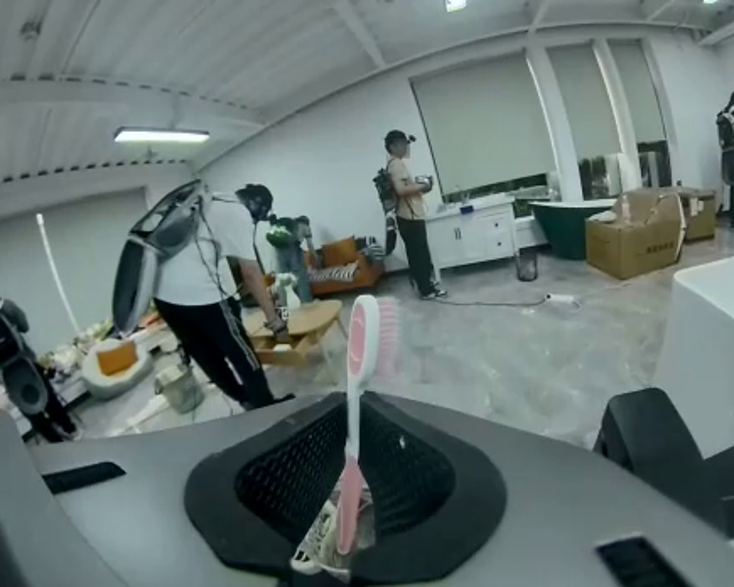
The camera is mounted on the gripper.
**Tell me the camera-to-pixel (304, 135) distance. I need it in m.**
3.15

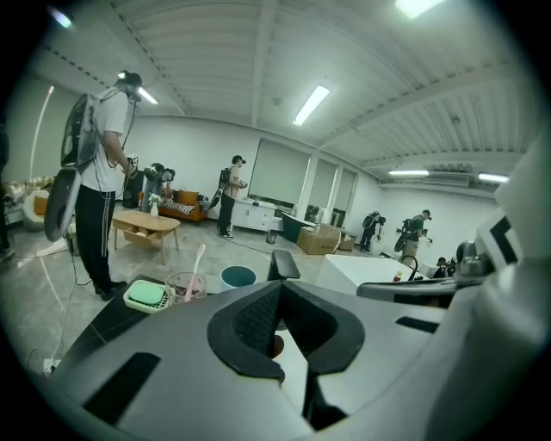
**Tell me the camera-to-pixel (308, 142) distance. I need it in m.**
3.20

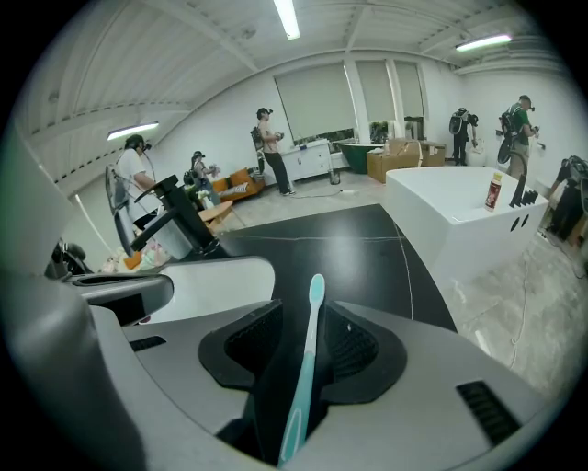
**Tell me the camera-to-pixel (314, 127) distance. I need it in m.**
2.67

